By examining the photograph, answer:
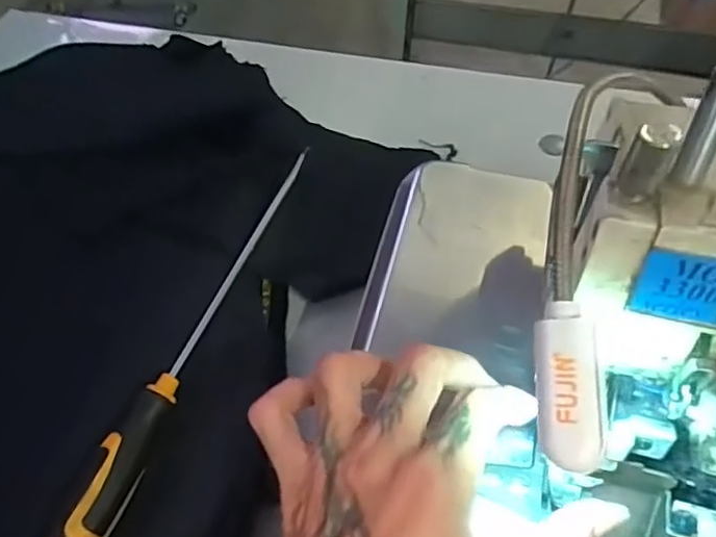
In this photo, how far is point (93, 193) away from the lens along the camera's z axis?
0.433 m

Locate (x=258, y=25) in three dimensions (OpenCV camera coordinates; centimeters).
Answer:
(-31.2, -74.8, 194.4)

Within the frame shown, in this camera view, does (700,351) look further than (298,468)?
No

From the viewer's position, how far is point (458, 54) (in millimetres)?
1778

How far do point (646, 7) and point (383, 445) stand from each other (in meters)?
2.442

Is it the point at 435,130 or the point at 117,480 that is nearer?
the point at 117,480

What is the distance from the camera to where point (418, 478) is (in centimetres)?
22.0

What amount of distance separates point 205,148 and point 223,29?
5.476ft

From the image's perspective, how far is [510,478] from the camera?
0.912ft

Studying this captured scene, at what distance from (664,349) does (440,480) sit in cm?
8.7

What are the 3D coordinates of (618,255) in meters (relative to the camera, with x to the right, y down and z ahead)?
(0.081, -0.004, 0.214)

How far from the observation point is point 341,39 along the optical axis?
1988 millimetres

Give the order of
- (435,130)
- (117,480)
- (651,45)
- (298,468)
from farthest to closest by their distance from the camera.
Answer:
(651,45) → (435,130) → (117,480) → (298,468)

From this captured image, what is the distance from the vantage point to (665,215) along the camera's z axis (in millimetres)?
208

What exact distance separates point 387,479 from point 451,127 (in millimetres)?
488

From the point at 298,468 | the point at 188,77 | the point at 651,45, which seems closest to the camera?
the point at 298,468

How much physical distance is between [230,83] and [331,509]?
1.360 feet

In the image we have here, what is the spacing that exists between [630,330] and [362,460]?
0.102 meters

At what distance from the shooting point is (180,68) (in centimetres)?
53.8

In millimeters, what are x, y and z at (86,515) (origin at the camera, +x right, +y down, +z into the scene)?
(-147, 134, 326)

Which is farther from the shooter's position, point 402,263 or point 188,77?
point 188,77

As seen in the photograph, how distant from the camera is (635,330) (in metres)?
0.227

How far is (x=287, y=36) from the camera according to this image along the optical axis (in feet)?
6.395
